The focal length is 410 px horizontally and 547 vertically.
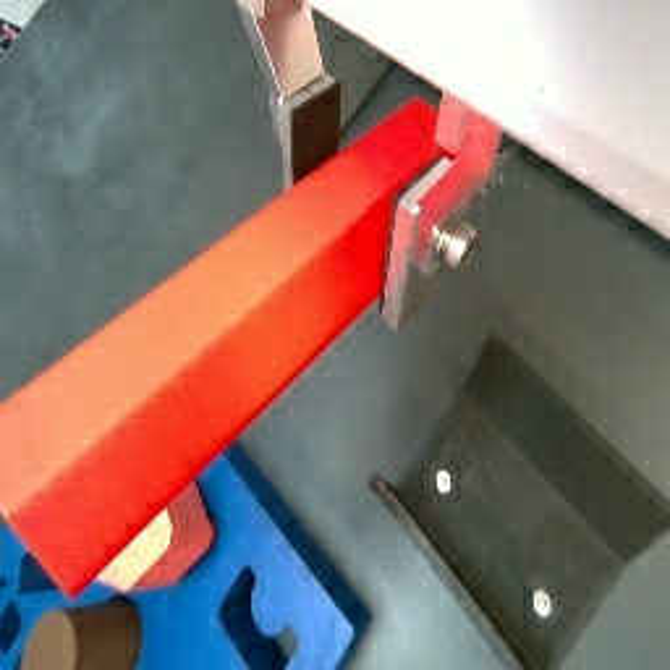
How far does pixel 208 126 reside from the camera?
0.35 metres

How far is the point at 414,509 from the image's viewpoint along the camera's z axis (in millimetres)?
280

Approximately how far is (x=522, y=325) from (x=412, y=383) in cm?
8.5

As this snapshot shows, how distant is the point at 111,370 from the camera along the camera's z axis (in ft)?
0.32

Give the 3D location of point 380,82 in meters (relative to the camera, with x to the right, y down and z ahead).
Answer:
(0.052, -0.185, 0.393)

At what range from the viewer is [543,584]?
245 millimetres

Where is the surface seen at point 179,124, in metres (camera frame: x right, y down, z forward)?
(-0.125, -0.136, 0.345)

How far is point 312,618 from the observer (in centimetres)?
24.2

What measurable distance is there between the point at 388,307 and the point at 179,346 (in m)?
0.07

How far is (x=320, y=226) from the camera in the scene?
0.12 metres

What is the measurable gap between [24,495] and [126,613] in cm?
23.1

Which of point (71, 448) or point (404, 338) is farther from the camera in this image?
point (404, 338)

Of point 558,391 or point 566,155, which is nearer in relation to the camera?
point 566,155

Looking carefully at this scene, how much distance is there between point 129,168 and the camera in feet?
1.12

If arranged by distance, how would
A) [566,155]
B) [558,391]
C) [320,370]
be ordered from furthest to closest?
[320,370]
[558,391]
[566,155]

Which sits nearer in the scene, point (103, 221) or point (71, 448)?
point (71, 448)

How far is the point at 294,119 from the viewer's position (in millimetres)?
136

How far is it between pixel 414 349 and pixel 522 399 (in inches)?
3.30

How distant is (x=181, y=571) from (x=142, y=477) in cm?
18.8

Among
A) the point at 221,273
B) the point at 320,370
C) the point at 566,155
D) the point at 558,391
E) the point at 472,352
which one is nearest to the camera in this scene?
the point at 566,155

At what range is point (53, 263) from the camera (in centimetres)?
33.9

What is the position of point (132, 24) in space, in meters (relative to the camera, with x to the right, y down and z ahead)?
(-0.154, -0.186, 0.322)

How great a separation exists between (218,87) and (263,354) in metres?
0.29
